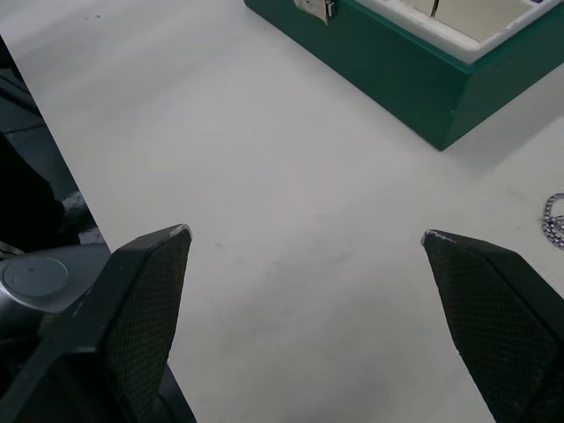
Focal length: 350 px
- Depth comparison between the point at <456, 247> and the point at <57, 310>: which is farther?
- The point at <57, 310>.
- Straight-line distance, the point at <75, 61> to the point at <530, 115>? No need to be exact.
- Roughly 35 cm.
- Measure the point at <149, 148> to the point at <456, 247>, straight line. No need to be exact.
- Roughly 20 cm.
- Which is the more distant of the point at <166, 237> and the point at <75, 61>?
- The point at <75, 61>.
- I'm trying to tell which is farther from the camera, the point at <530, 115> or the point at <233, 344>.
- The point at <530, 115>.
